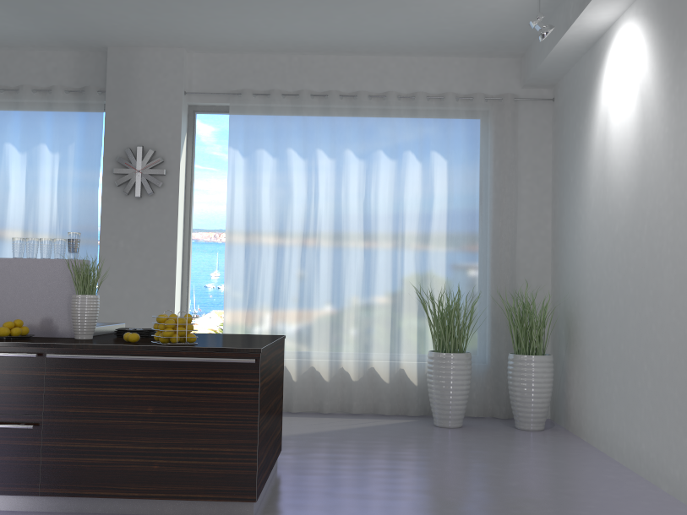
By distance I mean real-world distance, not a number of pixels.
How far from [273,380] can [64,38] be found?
14.7 ft

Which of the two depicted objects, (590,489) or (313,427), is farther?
(313,427)

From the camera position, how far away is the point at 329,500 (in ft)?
13.6

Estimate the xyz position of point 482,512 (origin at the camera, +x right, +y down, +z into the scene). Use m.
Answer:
(0.74, 1.35, 3.99)

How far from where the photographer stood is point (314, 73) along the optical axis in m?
7.39

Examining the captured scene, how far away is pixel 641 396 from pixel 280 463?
2411 millimetres

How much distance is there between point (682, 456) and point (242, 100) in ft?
16.3

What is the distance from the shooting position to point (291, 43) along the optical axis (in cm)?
707

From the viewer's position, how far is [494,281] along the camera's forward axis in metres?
7.20

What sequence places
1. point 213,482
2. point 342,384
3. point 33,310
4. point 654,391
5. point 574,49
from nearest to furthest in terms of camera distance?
point 213,482 < point 33,310 < point 654,391 < point 574,49 < point 342,384

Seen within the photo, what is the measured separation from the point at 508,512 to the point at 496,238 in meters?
3.62

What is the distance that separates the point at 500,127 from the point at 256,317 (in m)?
3.00

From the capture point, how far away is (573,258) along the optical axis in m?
6.51

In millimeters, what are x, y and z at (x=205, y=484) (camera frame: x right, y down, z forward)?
(-686, 1130, 3742)

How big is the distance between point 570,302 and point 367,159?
231 centimetres

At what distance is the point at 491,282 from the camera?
23.7 feet

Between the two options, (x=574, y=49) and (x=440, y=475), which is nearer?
(x=440, y=475)

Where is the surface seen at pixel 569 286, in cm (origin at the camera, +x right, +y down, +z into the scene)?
(199, 26, 660)

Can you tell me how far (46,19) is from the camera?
259 inches

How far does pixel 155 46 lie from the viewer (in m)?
7.23

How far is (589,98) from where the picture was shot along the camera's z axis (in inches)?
242

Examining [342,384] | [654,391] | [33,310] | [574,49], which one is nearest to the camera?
[33,310]

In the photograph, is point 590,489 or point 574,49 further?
point 574,49
